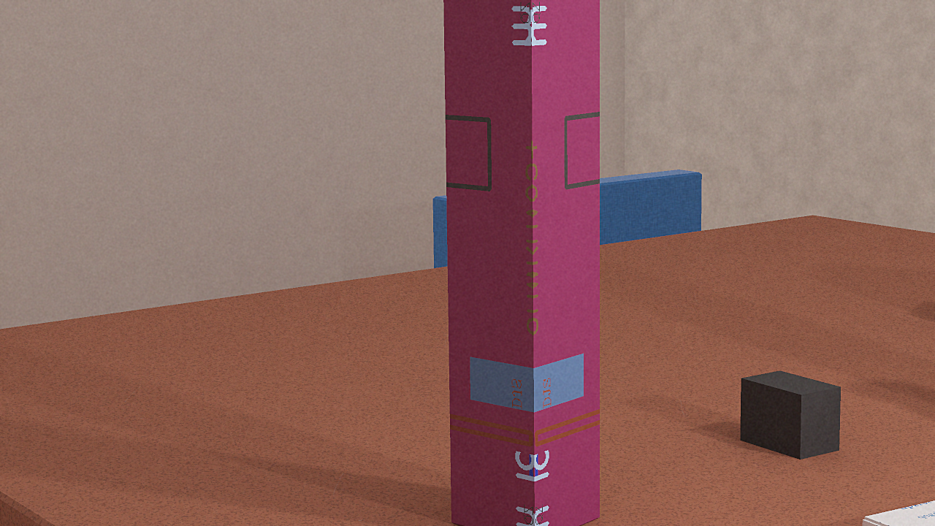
Does pixel (x=568, y=111) lie beyond 120 centimeters of the camera?
1: No
2: Yes
Answer: 1
Distance from camera: which is greater, pixel (x=922, y=518) or the block @ (x=790, y=414)?
1: pixel (x=922, y=518)
2: the block @ (x=790, y=414)
Answer: 2
Could you estimate how far pixel (x=771, y=162) is from the camera?
1: 226.3 centimeters
2: 60.7 centimeters
3: 437.2 centimeters
4: 117.2 centimeters
Answer: 3
Of pixel (x=600, y=471) and pixel (x=608, y=345), which lies nearer to the camera?
1: pixel (x=608, y=345)
2: pixel (x=600, y=471)
Answer: 2
Estimate the camera's range to pixel (x=514, y=69).
1: 101.7 centimeters
2: 61.5 centimeters
Answer: 2
